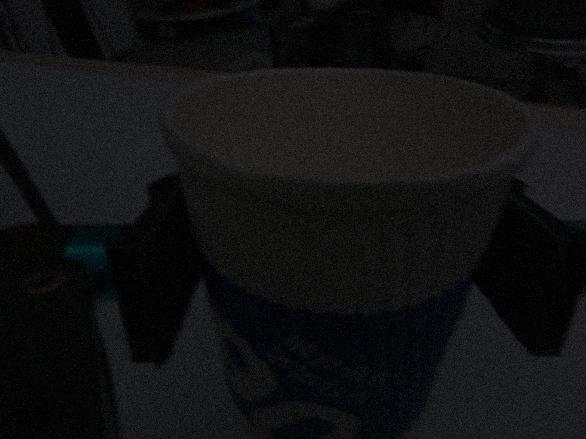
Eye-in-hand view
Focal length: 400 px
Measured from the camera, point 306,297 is 2.6 inches away.
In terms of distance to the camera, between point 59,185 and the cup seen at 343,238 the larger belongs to point 59,185.
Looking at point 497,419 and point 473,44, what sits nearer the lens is point 497,419.
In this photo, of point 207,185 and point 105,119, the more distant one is point 105,119.
